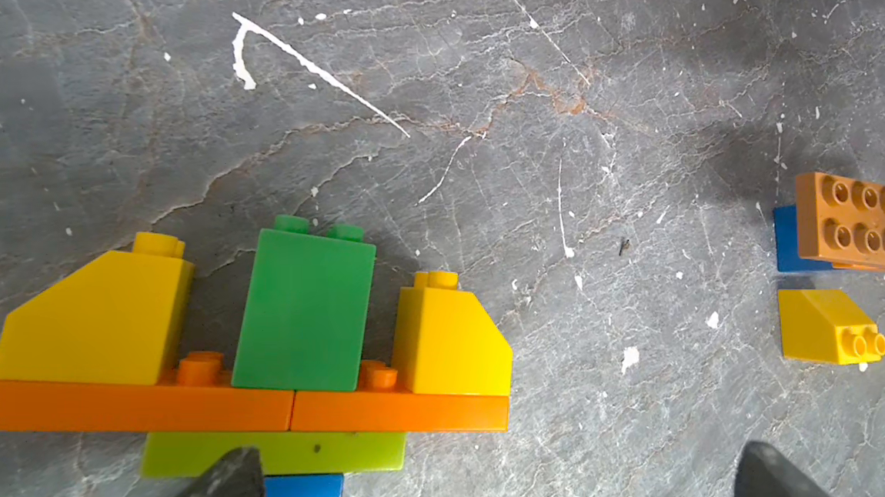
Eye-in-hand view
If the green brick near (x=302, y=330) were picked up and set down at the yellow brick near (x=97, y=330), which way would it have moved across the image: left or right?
left
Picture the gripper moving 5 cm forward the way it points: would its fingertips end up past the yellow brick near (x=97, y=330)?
yep
